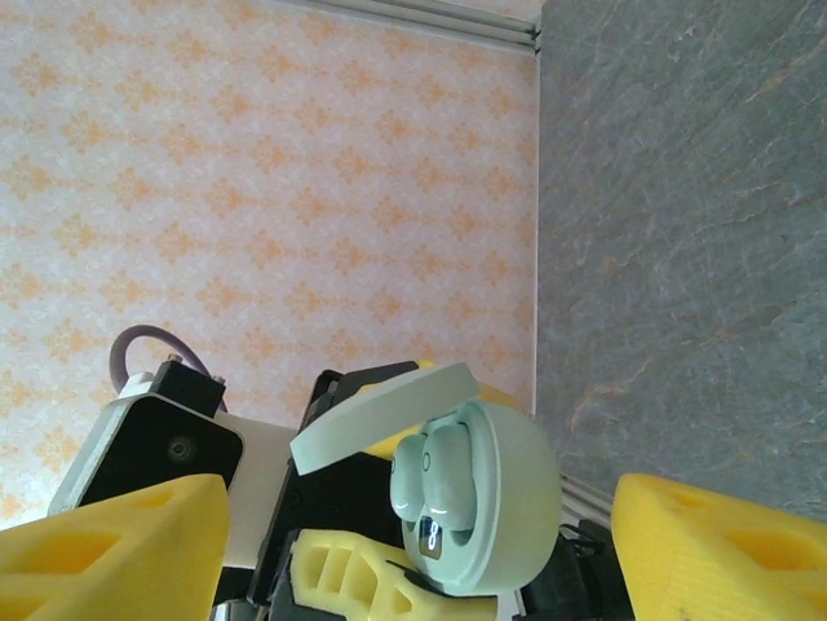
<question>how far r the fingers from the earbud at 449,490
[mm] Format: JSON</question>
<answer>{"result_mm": 8}</answer>
